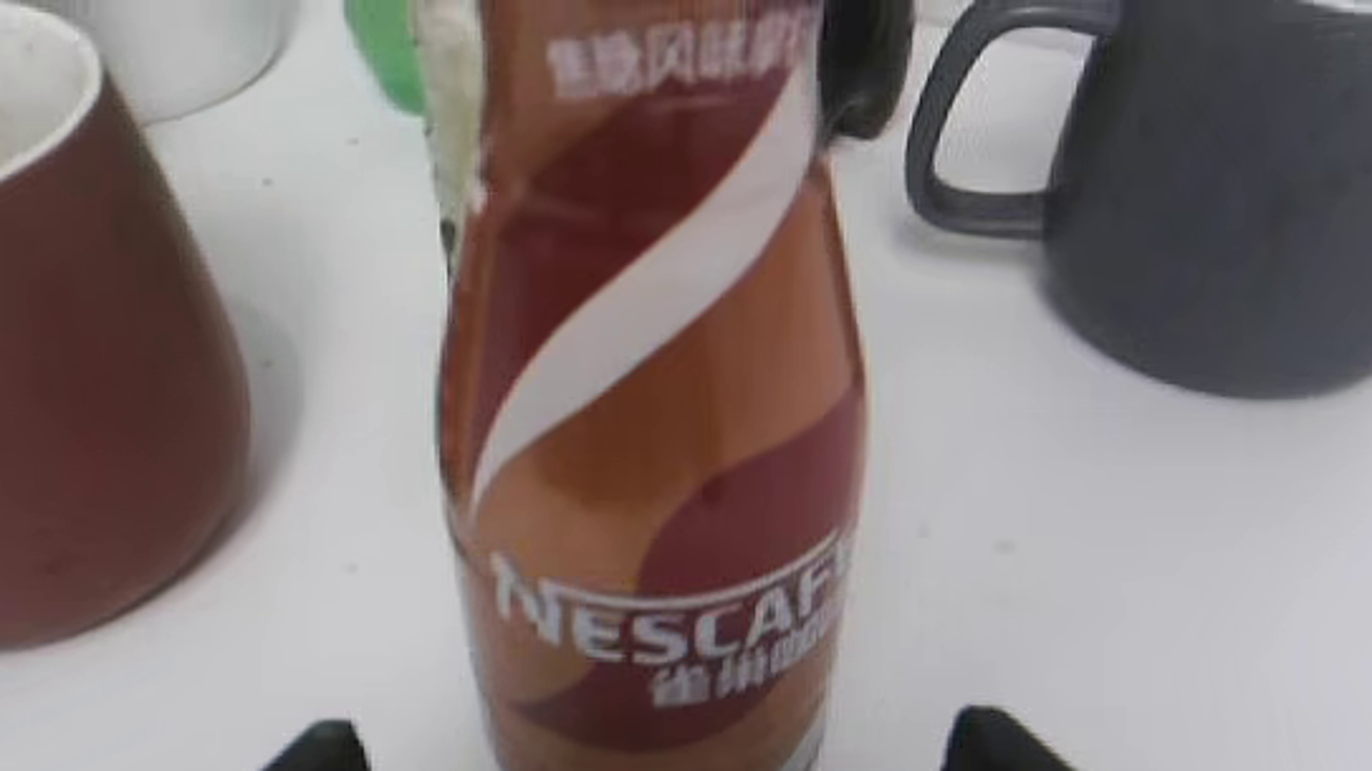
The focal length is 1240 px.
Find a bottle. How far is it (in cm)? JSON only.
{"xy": [653, 393], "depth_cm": 12.9}
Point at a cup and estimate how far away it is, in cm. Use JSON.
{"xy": [51, 380], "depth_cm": 18.5}
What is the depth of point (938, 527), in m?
0.238
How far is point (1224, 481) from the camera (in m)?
0.246
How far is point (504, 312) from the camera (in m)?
0.130
